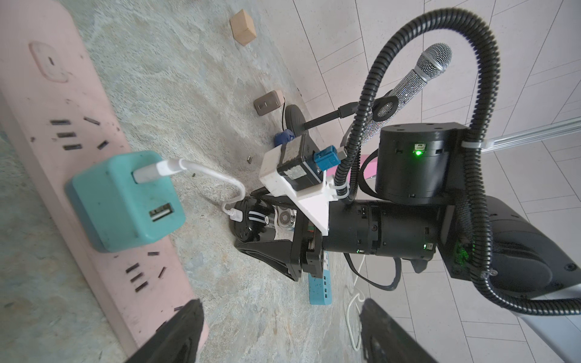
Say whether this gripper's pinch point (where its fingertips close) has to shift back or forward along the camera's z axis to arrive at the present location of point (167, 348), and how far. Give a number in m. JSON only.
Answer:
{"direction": "back", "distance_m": 0.028}

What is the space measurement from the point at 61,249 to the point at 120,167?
0.234 feet

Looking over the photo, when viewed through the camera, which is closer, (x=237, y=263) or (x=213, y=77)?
(x=237, y=263)

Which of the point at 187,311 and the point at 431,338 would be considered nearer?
the point at 187,311

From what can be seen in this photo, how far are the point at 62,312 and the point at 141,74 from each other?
17.6 centimetres

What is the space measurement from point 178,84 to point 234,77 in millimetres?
116

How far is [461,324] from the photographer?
633 mm

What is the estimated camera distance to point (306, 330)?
1.140 ft

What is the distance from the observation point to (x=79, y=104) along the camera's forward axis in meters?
0.129

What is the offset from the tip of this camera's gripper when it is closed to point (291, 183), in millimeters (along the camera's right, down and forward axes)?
(8, -56, 74)

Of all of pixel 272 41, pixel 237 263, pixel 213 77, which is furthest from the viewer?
pixel 272 41

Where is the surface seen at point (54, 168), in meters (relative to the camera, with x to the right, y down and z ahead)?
(-0.128, -0.012, 0.114)

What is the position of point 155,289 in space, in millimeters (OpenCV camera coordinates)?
(-92, 67, 148)

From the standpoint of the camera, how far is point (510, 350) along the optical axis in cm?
57.2

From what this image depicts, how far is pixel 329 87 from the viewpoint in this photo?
64.1 centimetres

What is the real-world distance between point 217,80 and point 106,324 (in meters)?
0.264

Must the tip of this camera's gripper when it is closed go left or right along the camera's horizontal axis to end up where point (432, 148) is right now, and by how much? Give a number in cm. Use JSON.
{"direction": "right", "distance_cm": 12.4}

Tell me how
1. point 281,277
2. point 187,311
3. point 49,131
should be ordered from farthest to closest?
point 281,277, point 49,131, point 187,311

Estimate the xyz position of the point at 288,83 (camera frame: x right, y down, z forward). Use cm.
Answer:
(1.7, -26.6, 53.7)

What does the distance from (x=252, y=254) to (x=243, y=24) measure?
13.07 inches

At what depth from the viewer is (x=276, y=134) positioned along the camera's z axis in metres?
0.387

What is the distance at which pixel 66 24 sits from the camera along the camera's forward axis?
0.429ft

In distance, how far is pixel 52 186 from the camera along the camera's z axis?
11.1 centimetres

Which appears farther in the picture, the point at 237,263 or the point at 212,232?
the point at 237,263

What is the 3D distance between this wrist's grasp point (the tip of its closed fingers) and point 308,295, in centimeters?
32.1

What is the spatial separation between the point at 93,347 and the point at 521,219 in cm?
33.0

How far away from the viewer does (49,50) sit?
0.122 metres
